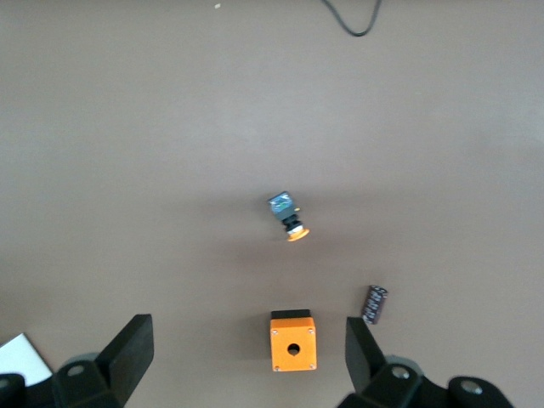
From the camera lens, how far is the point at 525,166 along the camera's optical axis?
0.555 m

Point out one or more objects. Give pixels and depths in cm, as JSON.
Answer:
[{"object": "orange cube", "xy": [291, 343], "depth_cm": 54.3}]

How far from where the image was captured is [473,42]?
52.5cm

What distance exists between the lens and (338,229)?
0.571 meters

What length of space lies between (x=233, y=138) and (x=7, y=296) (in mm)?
496

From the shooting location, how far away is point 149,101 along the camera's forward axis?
536 millimetres

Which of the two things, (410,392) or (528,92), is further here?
(528,92)

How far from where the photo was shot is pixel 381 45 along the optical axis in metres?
0.525

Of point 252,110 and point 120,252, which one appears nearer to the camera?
point 252,110

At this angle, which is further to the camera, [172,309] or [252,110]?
[172,309]

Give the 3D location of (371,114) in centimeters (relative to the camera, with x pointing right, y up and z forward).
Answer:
(16.0, 15.0, 54.1)

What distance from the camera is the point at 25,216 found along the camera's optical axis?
564mm

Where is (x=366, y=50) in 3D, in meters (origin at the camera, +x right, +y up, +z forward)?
(0.149, 0.249, 0.526)

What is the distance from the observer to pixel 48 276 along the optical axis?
58.0 cm

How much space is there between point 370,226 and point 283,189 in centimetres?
16.4

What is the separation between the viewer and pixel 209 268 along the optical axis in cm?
58.0

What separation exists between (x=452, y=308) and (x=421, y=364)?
0.400 feet

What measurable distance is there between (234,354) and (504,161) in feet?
1.918
